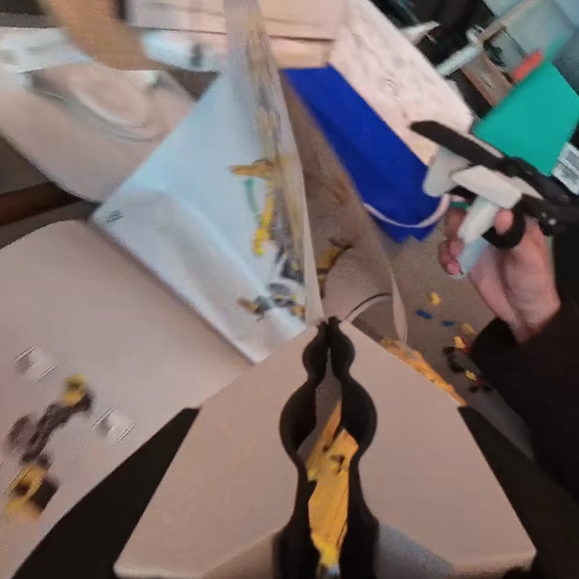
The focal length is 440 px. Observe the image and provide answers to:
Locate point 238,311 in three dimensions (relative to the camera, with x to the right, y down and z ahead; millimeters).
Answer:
(-36, 20, 342)

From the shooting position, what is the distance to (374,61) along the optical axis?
0.65m

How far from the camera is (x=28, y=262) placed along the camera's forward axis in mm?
277

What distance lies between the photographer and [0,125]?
35.5 centimetres

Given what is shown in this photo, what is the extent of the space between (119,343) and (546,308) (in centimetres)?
39.5

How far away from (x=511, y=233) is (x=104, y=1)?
0.32 metres

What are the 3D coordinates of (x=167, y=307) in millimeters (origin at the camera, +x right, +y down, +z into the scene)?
(-80, 16, 313)

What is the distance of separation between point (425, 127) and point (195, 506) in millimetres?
385

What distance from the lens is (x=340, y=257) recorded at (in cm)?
16.2

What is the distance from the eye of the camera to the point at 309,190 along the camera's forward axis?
0.522 feet

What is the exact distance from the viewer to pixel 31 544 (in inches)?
7.76

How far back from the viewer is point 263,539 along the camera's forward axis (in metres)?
0.06

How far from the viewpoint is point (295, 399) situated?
96 mm

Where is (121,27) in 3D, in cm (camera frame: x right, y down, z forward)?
(-8.1, -12.6, 25.9)

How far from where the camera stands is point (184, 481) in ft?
0.25
